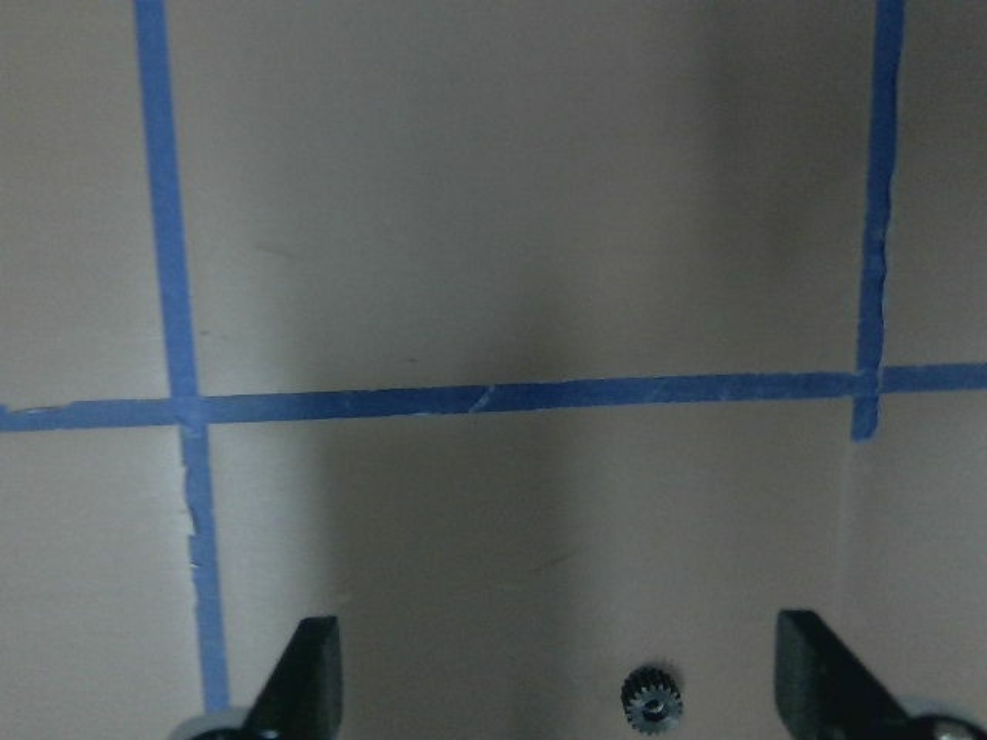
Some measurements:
The small dark toothed bearing gear lies at roughly 0.271 meters from the camera.
To line up with the small dark toothed bearing gear, the gripper must shift right.
